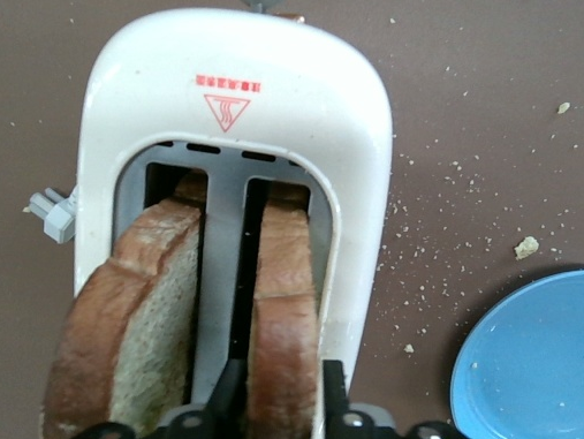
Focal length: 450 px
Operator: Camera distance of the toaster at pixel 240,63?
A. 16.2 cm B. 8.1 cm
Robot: A
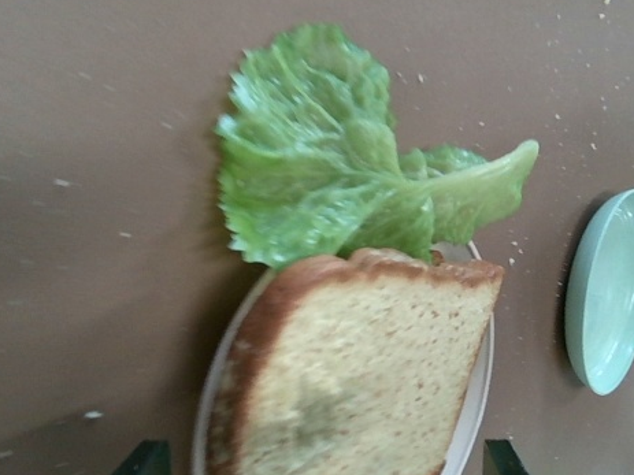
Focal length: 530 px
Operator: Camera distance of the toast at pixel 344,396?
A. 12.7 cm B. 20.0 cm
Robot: B
